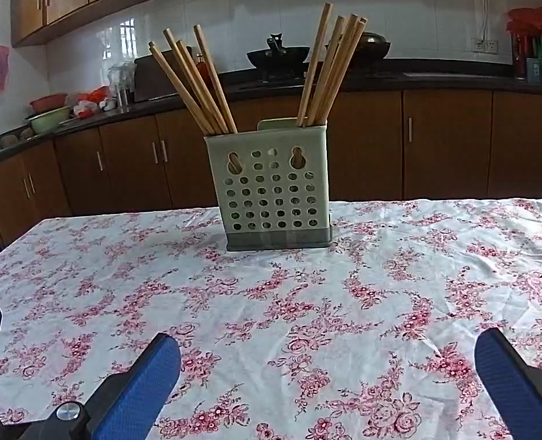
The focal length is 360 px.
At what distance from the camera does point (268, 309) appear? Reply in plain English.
The estimated depth of point (268, 309) from the camera is 31.8 centimetres.
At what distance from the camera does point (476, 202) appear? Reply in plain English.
The estimated depth of point (476, 202) from the camera is 47.5 centimetres.
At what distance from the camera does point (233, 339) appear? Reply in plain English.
The estimated depth of point (233, 339) from the camera is 28.7 centimetres.
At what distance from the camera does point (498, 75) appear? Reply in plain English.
The estimated depth of point (498, 75) from the camera is 164.9 centimetres.
